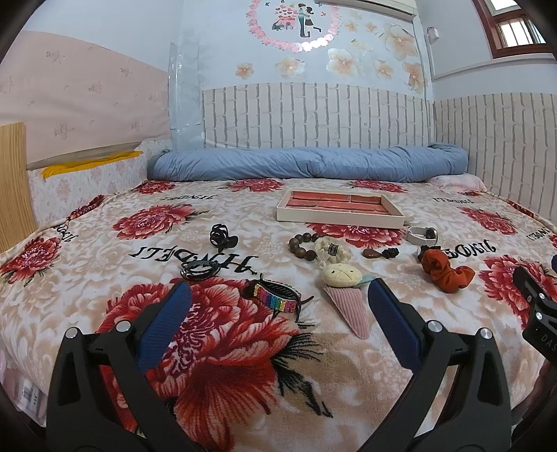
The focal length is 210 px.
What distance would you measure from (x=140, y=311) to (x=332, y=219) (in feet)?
1.460

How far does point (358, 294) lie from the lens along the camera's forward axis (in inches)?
9.56

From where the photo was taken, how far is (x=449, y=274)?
0.785 feet

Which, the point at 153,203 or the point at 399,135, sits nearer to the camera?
the point at 153,203

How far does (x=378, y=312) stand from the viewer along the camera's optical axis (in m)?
0.095

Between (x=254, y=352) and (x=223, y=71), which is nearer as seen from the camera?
(x=254, y=352)

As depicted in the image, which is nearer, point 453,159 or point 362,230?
point 362,230

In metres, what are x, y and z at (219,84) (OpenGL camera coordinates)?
(-0.426, 0.993, -1.289)

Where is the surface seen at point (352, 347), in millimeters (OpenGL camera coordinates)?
(76, -130, -184)

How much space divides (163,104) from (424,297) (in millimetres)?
1663

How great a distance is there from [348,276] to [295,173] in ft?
2.897

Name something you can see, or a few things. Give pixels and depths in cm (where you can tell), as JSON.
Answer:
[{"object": "rolled blue quilt", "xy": [306, 168], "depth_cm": 107.4}, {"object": "orange scrunchie", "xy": [445, 273], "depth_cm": 24.5}, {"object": "wooden bead bracelet", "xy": [298, 240]}, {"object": "white watch", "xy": [421, 234]}, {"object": "wooden board", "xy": [13, 187]}, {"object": "white bracelet", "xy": [332, 250]}]

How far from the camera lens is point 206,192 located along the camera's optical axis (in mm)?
870

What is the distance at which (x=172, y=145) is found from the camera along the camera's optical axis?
1382mm

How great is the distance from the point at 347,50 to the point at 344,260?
1612mm

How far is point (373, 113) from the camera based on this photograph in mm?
1328

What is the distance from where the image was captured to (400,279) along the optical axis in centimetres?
29.1

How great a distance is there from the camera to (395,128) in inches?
53.16
